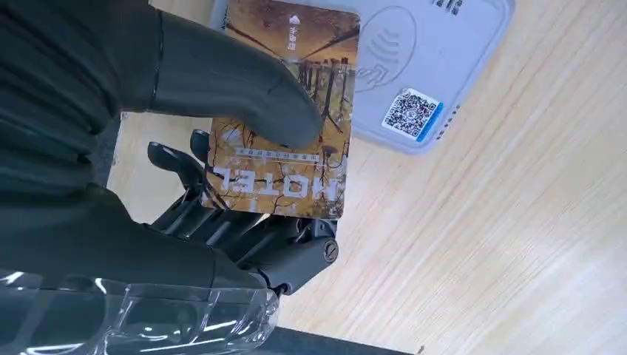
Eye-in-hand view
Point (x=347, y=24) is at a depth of 12.0 cm.
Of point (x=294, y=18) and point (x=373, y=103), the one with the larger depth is point (x=373, y=103).
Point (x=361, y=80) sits 17.4 cm from the camera.
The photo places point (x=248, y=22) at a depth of 11.9 cm.
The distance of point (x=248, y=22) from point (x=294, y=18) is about 1.7 cm.
